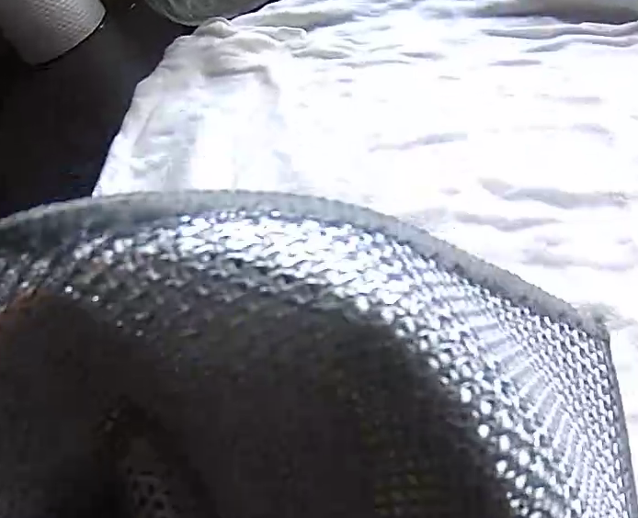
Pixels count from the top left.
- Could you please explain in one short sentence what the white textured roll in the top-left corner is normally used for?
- It looks like a paper towel roll, which is normally used for wiping up spills and cleaning surfaces.
- Less than 13 cm from the camera: is that where the spot at (162, 270) is?
- yes
- Camera distance of the spot at (429, 338) in centimeters?
- 8.1 cm
- Estimate how far the spot at (313, 243) lies from the towel at (557, 178) in the physical scene. In centimeters, please.
- 15.9 cm
- How far from the camera would you say the towel at (557, 178) is in centimeters?
- 21.7 cm
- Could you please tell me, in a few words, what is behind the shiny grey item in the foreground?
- A wrinkled white cloth
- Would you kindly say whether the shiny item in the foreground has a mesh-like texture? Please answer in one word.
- Yes
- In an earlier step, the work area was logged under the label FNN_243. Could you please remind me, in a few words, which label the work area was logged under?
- FNN_243
